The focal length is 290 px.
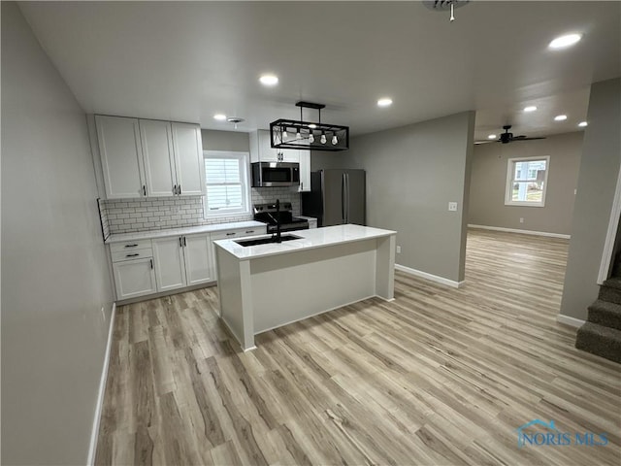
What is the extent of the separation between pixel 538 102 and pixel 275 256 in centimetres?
365

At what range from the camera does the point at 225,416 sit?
1933 millimetres

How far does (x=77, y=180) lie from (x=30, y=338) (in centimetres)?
172

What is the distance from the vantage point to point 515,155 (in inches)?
300

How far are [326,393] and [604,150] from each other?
327 centimetres

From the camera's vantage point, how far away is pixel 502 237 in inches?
291

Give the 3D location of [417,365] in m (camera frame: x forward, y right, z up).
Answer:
(2.42, 0.90, -1.11)

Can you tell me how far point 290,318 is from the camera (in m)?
3.19

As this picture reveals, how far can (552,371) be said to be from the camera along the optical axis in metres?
2.31

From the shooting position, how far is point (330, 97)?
9.86ft

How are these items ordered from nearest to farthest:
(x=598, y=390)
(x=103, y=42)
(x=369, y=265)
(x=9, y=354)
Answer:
1. (x=9, y=354)
2. (x=103, y=42)
3. (x=598, y=390)
4. (x=369, y=265)

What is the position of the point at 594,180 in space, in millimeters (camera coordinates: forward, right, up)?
(2721, 2685, 500)

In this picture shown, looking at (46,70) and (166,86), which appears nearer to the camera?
(46,70)

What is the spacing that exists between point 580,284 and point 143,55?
4.36m

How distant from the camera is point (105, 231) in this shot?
362 centimetres

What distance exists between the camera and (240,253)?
265 cm

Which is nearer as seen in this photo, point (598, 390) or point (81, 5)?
point (81, 5)

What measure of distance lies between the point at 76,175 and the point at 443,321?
3.73 m

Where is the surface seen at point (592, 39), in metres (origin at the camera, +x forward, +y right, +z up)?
(1.84, 1.80, 1.24)

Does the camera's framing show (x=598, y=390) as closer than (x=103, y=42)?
No

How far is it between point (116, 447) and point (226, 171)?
3.93 metres

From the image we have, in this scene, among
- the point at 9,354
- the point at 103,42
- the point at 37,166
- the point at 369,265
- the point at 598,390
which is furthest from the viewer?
the point at 369,265

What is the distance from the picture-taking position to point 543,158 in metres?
7.13
